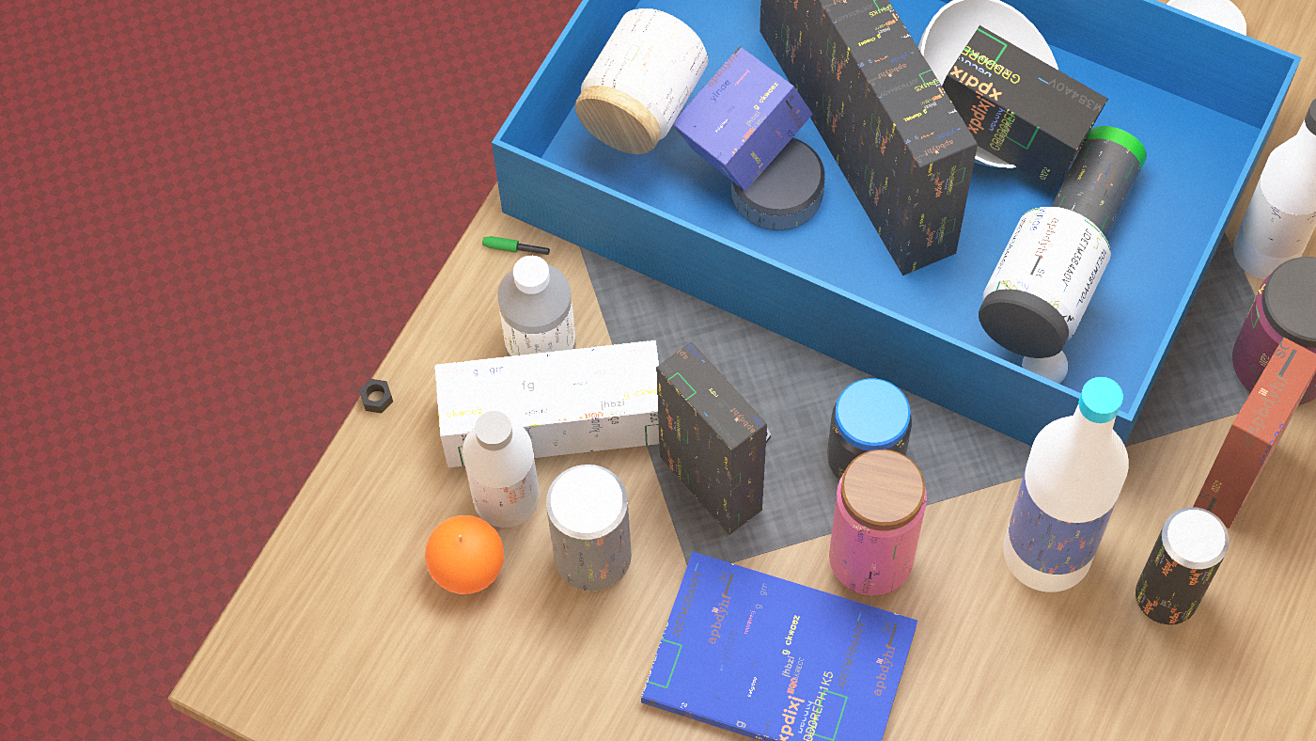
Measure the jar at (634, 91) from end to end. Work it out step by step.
Actual size ≈ 12.7 cm
Edge pixels: (604, 143), (677, 19)
Size in pixels = √((677 − 604)² + (143 − 19)²) = 144 px
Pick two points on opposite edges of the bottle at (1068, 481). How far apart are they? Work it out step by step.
Actual size ≈ 7.3 cm
Edge pixels: (1026, 468), (1117, 498)
Size in pixels = √((1117 − 1026)² + (498 − 468)²) = 96 px
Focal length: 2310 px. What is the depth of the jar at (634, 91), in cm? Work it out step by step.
Depth = focal length × actual size ÷ size in pixels = 2310 × 12.7 ÷ 144 = 203.7 cm
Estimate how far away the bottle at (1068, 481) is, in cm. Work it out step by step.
Depth = focal length × actual size ÷ size in pixels = 2310 × 7.3 ÷ 96 = 175.7 cm
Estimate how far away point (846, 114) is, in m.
2.05
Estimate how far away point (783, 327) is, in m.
2.05
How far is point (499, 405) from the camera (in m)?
1.96
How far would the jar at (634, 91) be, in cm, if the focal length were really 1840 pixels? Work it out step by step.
Depth = focal length × actual size ÷ size in pixels = 1840 × 12.7 ÷ 144 = 162.3 cm
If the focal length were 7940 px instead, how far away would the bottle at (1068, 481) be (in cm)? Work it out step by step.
Depth = focal length × actual size ÷ size in pixels = 7940 × 7.3 ÷ 96 = 603.8 cm
